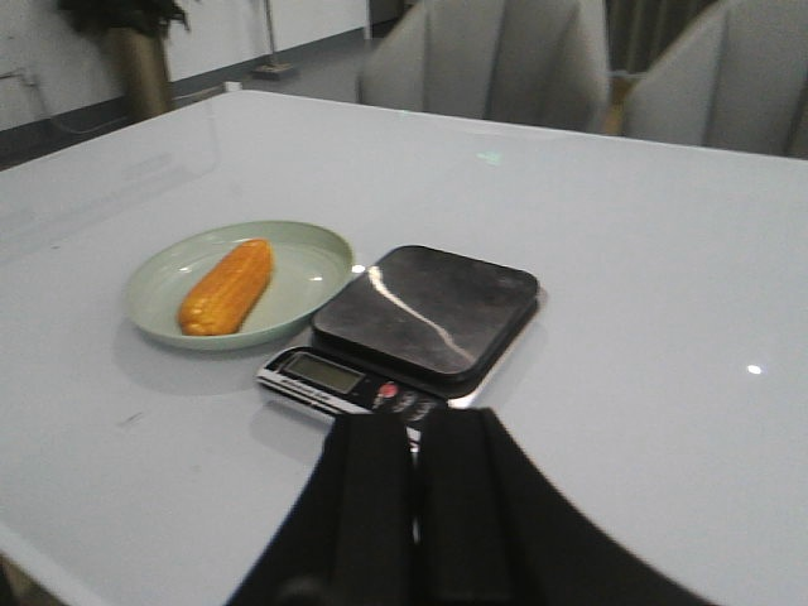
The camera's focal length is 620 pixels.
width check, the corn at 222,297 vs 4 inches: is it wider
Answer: No
